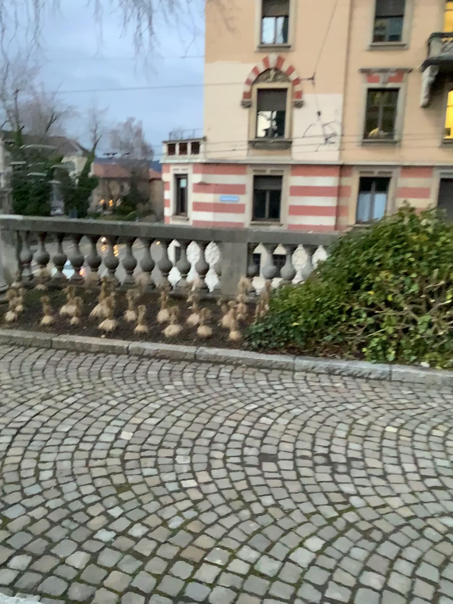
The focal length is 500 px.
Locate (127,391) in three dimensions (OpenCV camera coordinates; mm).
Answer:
(-782, 767, 3973)

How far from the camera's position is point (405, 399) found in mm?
4027

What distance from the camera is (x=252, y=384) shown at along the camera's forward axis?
4211mm

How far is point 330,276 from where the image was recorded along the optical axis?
486cm

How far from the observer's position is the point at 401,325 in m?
4.66

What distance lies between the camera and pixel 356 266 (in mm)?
4797

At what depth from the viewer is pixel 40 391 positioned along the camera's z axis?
12.8 feet

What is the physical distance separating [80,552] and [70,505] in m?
0.35

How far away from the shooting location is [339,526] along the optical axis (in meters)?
2.45

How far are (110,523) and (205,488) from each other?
0.54 metres

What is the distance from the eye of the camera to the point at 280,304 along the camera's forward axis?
4906 millimetres

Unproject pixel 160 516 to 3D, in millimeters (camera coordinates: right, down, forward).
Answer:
(-322, 1095, 2467)

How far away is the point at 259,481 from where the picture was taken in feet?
9.22

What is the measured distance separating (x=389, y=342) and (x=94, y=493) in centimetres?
310

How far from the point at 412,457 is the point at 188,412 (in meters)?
1.55

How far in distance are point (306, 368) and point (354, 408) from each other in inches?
34.1

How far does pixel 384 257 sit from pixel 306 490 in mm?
2626

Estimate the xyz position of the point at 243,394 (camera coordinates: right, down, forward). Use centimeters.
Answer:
(14, 80, 402)
